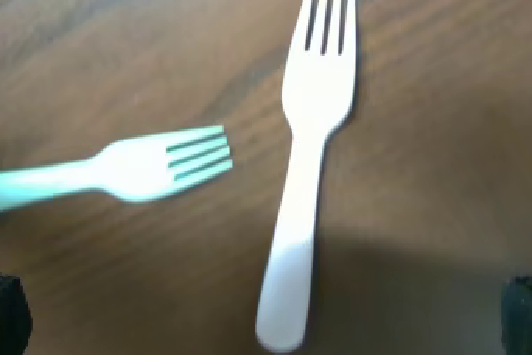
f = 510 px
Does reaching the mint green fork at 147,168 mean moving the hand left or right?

left

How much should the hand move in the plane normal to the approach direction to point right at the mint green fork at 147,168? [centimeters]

4.3 cm to the left / 3.3 cm down

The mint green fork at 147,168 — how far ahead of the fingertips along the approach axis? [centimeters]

about 10.4 cm

